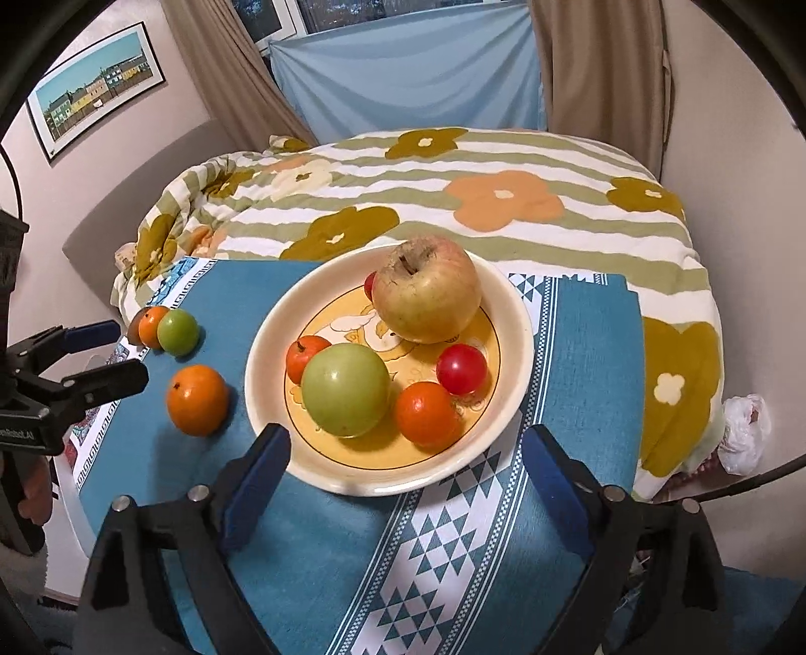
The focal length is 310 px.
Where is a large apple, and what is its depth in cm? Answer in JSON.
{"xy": [426, 292], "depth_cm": 17.5}
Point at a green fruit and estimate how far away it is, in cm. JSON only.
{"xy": [345, 381], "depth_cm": 16.0}
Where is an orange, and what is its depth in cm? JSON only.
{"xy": [197, 399], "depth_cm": 19.3}
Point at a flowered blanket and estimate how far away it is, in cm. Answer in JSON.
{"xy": [541, 203], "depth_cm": 60.1}
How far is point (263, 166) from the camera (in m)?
1.11
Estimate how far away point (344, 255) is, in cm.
25.6
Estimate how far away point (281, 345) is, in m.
0.23
